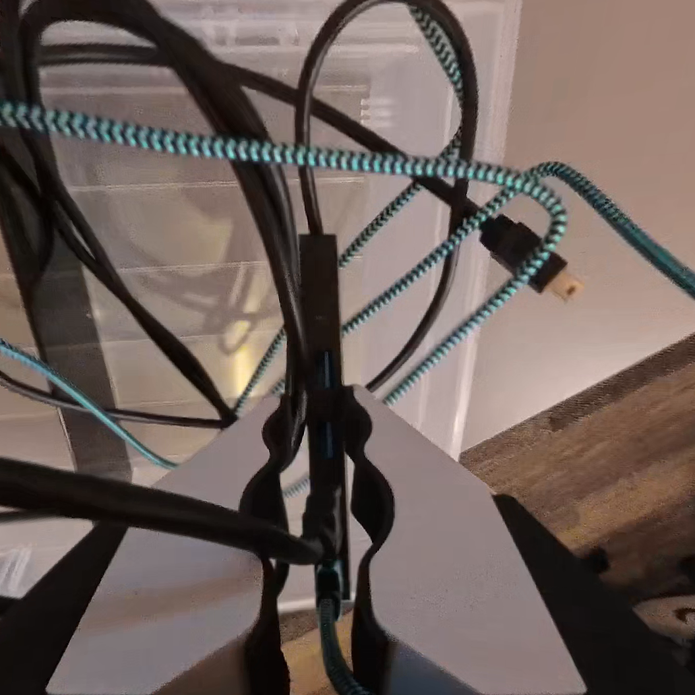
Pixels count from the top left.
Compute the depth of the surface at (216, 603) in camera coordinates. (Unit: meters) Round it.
That's 0.07 meters.
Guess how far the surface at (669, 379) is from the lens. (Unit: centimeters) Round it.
Maybe 126 centimeters.
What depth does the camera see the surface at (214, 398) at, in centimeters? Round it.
It's roughly 23 centimeters from the lens.
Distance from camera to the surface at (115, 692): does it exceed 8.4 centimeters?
no
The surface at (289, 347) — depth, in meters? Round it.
The surface at (289, 347) sits about 0.14 meters away.
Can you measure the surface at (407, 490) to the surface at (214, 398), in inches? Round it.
Just about 6 inches.
